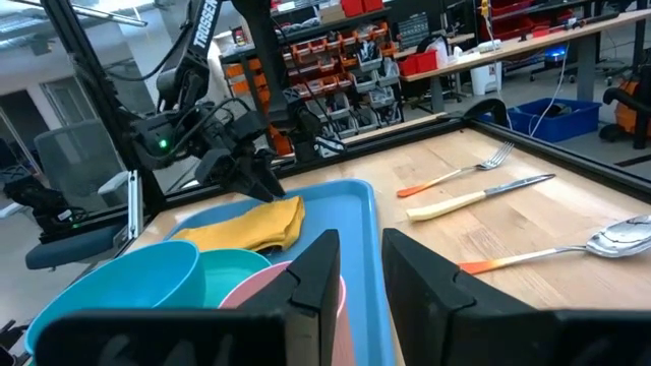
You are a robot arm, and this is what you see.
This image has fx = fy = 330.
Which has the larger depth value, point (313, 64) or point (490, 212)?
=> point (313, 64)
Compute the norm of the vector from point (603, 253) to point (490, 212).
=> 125 mm
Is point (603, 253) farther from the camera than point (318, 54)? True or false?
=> false
